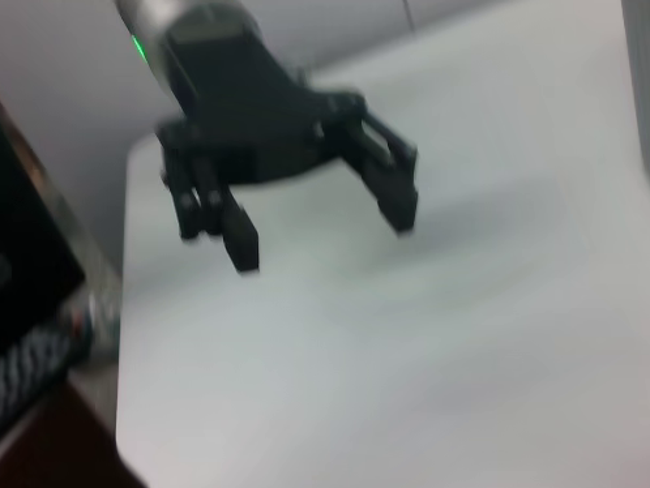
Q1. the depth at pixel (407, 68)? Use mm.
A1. 710 millimetres.

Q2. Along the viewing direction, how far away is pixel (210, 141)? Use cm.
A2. 37.3 centimetres.

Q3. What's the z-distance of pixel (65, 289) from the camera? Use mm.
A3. 793 millimetres.

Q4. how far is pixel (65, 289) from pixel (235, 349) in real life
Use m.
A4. 0.363 metres.

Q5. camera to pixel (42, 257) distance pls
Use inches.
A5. 29.8 inches.

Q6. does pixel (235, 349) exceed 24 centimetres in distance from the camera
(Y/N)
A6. Y.

